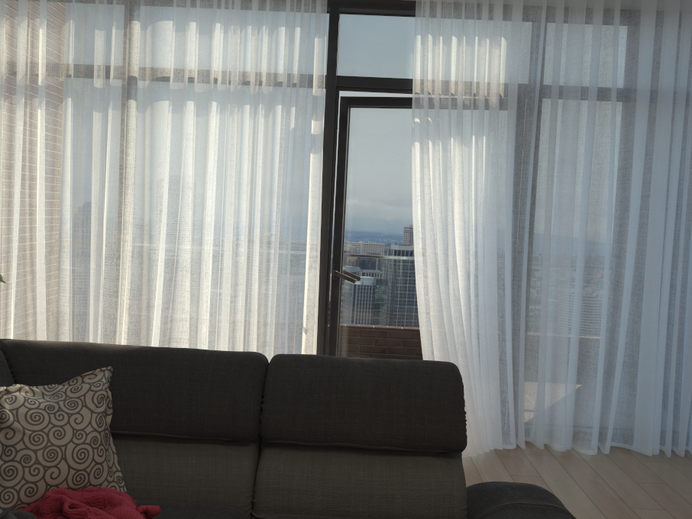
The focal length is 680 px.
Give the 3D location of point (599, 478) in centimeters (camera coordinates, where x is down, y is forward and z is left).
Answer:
(109, 343, -127)

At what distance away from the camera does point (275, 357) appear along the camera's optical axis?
2278mm

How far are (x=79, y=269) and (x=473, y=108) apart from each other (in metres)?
2.39

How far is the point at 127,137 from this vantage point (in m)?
3.82

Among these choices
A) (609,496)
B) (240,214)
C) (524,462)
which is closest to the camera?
(609,496)

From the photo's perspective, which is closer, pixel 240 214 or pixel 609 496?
pixel 609 496

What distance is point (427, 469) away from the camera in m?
2.09

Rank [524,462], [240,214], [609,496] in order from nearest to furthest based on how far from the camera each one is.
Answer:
[609,496] → [524,462] → [240,214]

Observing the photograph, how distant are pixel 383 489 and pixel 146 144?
246 cm

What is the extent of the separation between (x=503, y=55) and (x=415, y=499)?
260cm

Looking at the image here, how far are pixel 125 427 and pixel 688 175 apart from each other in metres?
3.15

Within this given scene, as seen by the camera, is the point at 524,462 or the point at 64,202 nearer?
the point at 524,462

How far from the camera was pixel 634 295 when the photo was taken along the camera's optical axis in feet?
12.6

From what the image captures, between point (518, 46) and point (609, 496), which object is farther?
point (518, 46)

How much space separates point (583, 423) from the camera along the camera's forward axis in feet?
12.3

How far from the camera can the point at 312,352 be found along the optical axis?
147 inches

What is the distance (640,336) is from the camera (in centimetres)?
379

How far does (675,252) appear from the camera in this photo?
12.5ft

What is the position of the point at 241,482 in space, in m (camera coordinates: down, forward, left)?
(0.67, 2.05, 0.31)

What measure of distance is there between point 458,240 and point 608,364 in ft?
3.67

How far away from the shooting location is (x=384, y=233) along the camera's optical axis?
4158mm

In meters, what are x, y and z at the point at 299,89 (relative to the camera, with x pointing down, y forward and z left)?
(-0.92, 3.65, 0.25)

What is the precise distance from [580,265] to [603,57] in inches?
45.2
